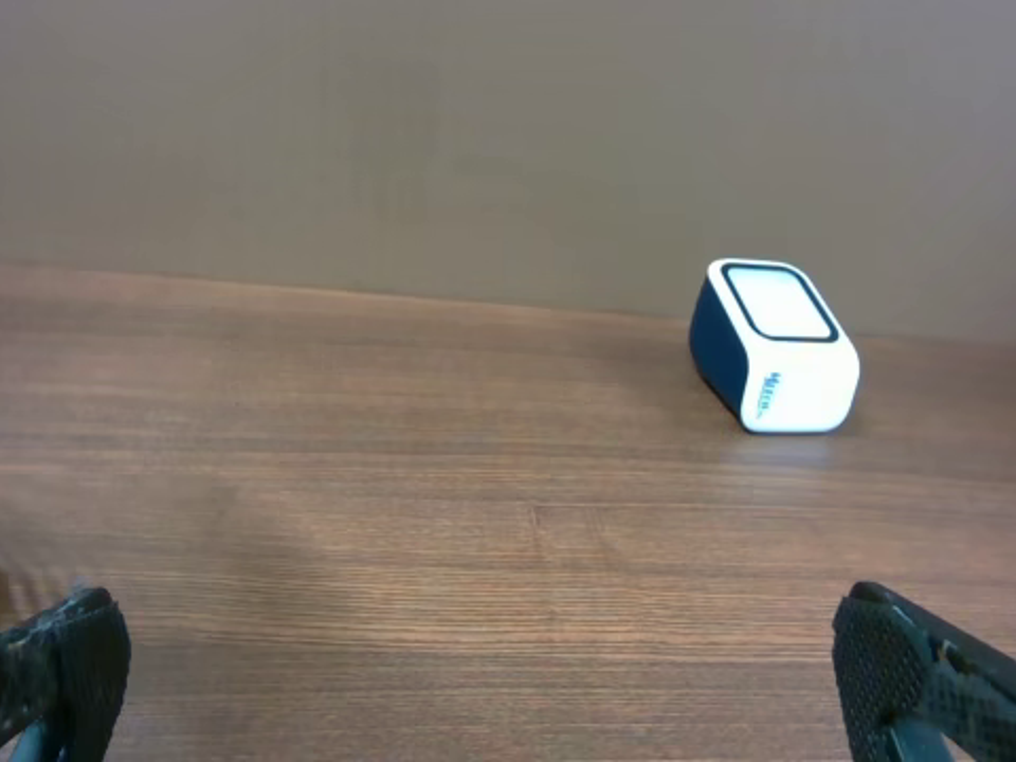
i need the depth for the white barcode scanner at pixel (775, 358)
462 millimetres
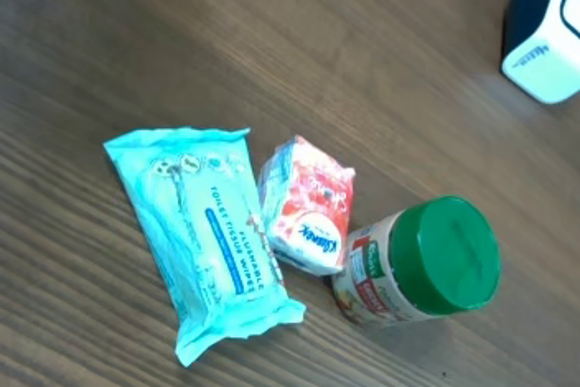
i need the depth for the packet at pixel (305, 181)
318 millimetres
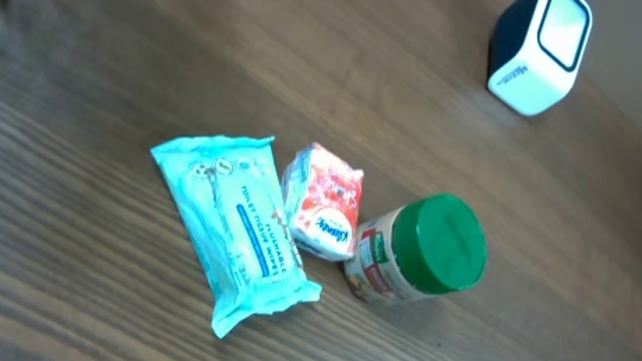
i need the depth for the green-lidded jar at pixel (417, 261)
286 millimetres
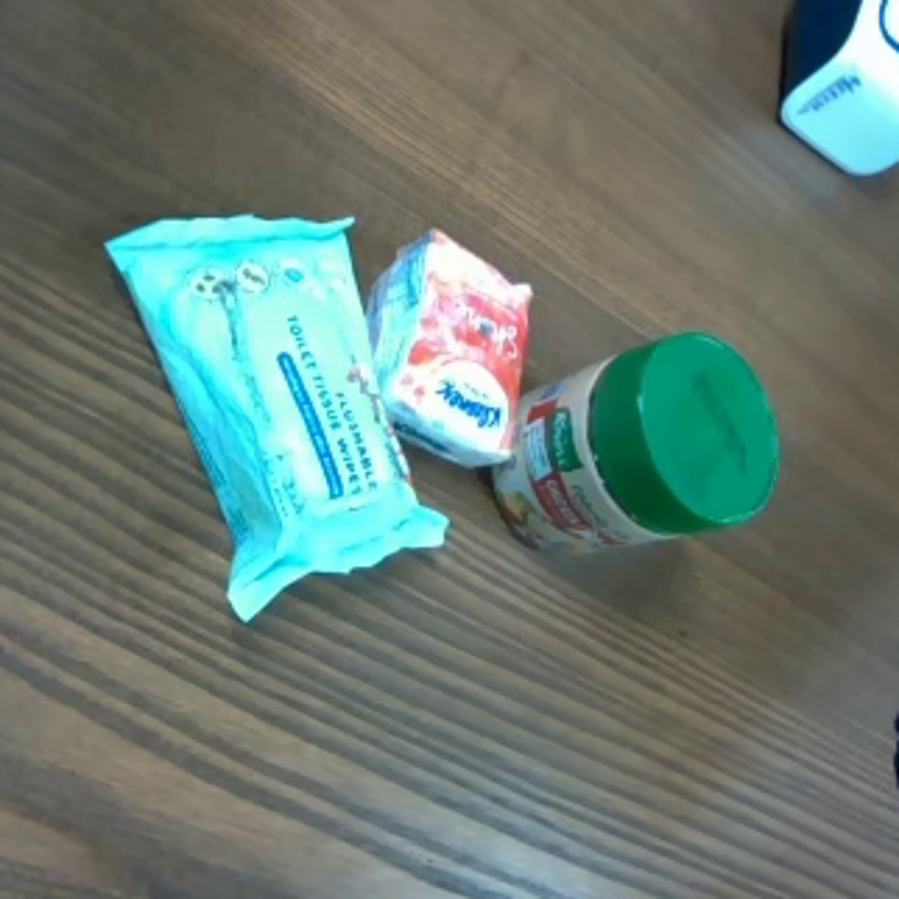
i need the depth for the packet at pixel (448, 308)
318 millimetres
